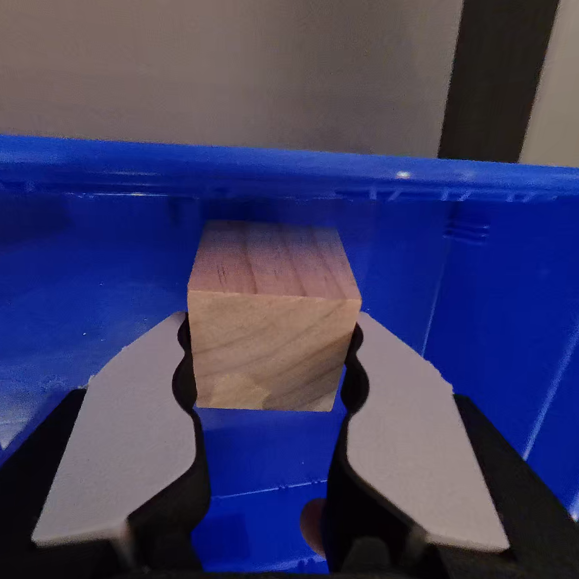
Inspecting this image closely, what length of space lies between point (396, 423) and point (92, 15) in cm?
17.1

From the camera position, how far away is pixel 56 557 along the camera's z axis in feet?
0.162

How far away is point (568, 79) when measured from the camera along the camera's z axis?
207 millimetres

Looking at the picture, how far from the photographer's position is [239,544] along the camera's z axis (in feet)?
0.638

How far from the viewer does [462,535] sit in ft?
0.187

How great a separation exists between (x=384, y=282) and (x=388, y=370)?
0.119m

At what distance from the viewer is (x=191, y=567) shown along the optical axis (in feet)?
0.161

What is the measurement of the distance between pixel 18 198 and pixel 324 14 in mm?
143

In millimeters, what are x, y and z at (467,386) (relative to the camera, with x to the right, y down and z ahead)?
(97, 55, 201)

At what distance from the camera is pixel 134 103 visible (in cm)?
15.8

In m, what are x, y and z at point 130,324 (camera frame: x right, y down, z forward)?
(-0.077, 0.019, 0.178)

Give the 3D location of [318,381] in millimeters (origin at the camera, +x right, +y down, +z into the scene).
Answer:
(10, 33, 123)

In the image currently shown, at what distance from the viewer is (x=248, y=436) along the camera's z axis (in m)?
0.217

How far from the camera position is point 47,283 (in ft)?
0.535

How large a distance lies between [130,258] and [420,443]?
145mm

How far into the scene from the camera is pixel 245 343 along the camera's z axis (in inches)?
4.44
